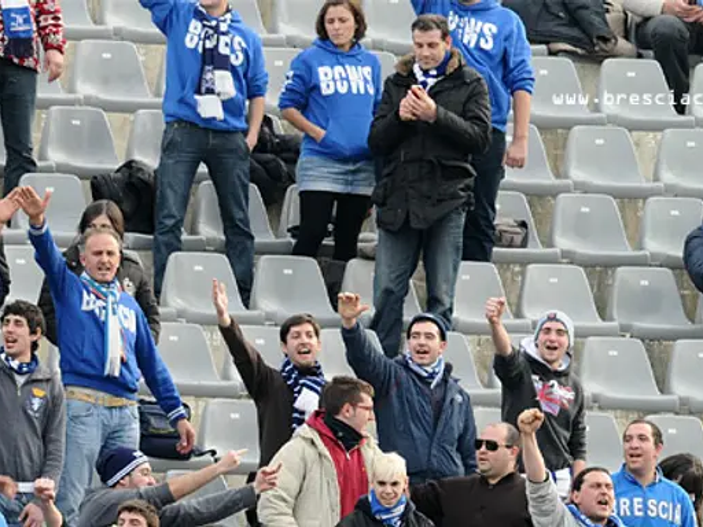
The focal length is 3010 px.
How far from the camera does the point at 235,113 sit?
1372 centimetres

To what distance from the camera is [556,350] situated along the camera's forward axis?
12229 mm

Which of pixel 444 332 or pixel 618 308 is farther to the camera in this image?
pixel 618 308

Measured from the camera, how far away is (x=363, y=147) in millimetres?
13836

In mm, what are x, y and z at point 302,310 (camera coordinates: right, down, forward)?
(-225, 218, 13845)

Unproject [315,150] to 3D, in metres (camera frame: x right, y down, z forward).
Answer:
(-0.17, -0.52, 13.88)

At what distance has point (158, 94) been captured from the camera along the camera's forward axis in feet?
50.0

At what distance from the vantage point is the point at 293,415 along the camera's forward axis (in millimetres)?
11736

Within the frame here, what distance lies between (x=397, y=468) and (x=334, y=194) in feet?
9.75

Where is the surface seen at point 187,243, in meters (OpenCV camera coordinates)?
(-0.77, -0.09, 14.14)

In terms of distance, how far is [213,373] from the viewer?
13184mm

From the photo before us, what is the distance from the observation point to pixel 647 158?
1580 cm

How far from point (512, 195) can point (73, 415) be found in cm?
393

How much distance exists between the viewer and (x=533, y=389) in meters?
12.1

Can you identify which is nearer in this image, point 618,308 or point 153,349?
point 153,349

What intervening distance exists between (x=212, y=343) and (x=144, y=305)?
130 centimetres

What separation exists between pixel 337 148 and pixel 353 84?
36cm

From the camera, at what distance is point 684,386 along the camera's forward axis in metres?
14.1

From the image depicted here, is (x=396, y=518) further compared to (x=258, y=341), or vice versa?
(x=258, y=341)

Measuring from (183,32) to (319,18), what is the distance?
2.24 ft

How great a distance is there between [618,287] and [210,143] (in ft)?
7.43
